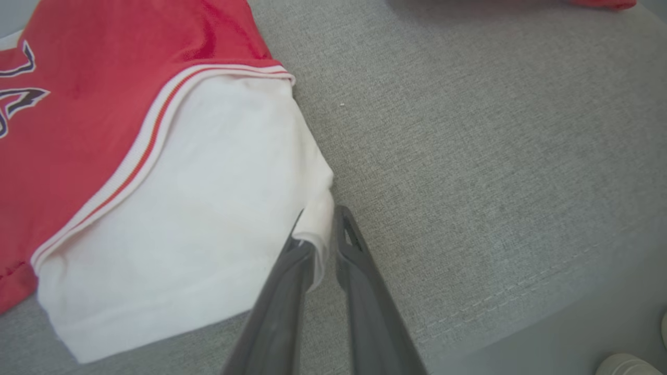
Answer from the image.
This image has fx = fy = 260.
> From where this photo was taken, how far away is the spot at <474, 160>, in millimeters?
Approximately 125 millimeters.
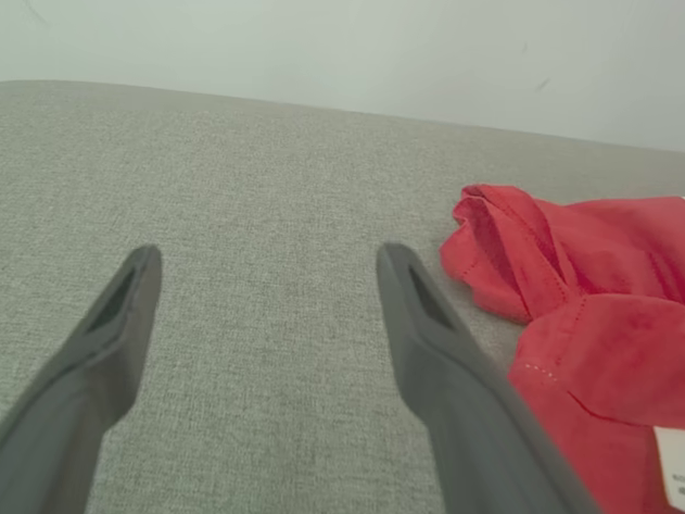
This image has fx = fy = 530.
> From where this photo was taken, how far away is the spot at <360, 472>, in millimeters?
Approximately 184 millimeters.
